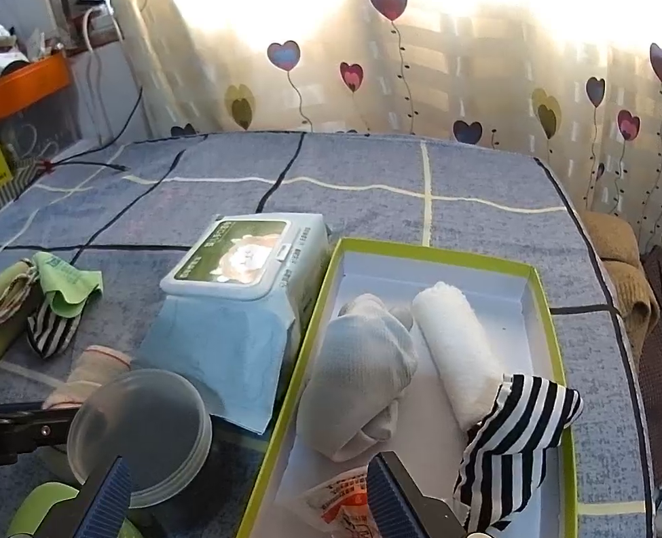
Looking through the camera, the black-and-white striped cloth at x=512, y=438 is about 6.6 inches away.
The rolled white towel at x=458, y=343 appears at a camera distance of 9.5 inches.
The distance of the black-and-white striped cloth at x=512, y=438 from the rolled white towel at x=458, y=343 is about 3.2 inches.
Of the surface at x=286, y=192 and the surface at x=7, y=350, the more distant from the viewpoint is the surface at x=286, y=192.
